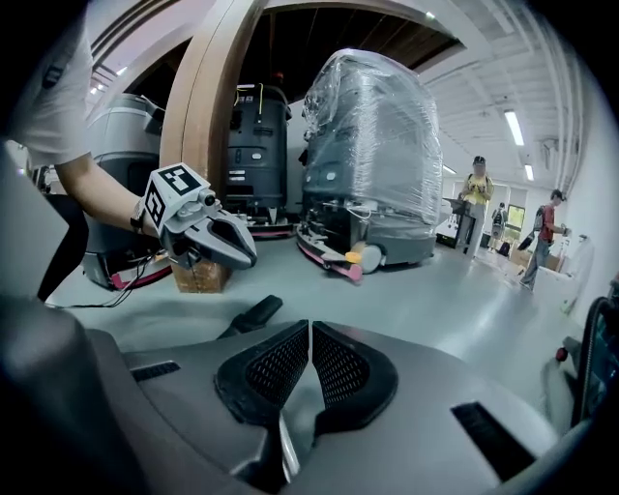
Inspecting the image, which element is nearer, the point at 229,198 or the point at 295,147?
the point at 229,198

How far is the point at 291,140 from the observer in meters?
1.41

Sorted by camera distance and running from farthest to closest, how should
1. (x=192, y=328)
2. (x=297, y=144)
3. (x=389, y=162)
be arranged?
(x=297, y=144) → (x=389, y=162) → (x=192, y=328)

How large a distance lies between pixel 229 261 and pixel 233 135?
95.0 centimetres

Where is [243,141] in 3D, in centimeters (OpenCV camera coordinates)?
(-41.8, -66.0, 72.8)

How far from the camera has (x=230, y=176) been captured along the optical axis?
0.79m

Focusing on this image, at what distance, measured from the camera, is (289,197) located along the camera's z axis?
60.93 inches

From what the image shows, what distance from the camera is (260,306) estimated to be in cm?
34.9

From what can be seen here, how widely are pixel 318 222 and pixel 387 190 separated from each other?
1.281 ft

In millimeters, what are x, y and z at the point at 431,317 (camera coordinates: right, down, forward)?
(390, 222, 370)

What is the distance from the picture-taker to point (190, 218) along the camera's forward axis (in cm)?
17.1

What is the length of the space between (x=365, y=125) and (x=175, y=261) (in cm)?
68.2

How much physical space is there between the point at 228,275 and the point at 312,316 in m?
0.34

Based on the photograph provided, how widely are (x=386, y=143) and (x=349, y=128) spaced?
0.503 ft

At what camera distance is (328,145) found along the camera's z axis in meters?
0.57

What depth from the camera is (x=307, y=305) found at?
416 millimetres

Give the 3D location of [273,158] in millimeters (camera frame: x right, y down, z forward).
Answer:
(-242, -577, 820)

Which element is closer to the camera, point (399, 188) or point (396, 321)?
point (396, 321)

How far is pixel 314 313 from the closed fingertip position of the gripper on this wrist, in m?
0.31

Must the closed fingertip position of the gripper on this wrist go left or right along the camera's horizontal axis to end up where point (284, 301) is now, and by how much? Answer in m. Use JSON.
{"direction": "left", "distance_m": 0.074}

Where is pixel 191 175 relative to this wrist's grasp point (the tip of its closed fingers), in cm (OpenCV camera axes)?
(-18.3, -17.0, 7.1)

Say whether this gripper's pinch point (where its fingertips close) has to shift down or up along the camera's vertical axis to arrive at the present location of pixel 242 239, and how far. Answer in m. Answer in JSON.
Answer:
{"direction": "up", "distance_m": 0.069}

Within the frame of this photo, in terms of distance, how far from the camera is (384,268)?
0.71 m

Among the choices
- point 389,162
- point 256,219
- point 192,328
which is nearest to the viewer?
point 192,328

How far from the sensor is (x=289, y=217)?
5.301 ft

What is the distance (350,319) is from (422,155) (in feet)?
2.41

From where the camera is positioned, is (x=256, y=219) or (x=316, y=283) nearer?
(x=316, y=283)
